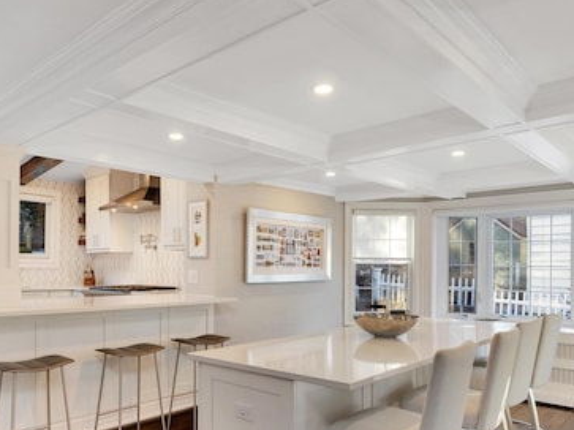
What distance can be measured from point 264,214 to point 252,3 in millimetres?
3215

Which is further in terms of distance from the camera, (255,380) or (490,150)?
(490,150)

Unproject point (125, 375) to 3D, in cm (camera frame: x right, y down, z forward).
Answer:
(-122, 121, 348)

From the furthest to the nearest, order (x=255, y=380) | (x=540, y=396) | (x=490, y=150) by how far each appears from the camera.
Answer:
(x=540, y=396), (x=490, y=150), (x=255, y=380)

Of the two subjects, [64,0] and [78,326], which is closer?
[64,0]

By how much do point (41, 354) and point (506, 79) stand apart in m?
3.17

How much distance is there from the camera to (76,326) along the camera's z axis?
3237 millimetres

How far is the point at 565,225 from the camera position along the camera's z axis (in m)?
5.27

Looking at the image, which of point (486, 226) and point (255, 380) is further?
point (486, 226)

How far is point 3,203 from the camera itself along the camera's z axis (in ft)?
10.6

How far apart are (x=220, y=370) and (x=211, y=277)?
7.01 feet

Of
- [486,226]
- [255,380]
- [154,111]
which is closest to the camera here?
[255,380]

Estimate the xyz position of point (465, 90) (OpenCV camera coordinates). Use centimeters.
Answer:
(80, -55, 233)

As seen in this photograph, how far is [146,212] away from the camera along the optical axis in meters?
6.20

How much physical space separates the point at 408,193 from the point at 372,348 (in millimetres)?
2914

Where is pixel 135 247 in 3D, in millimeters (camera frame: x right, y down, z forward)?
(-2022, 436, 6265)

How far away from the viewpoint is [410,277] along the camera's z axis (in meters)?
5.87

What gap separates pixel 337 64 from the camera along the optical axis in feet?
7.93

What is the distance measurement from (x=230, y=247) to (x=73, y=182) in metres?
3.44

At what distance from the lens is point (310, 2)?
161cm

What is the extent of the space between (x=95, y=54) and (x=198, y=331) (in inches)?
107

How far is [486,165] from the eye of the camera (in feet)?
15.4

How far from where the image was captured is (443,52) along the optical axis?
79.3 inches
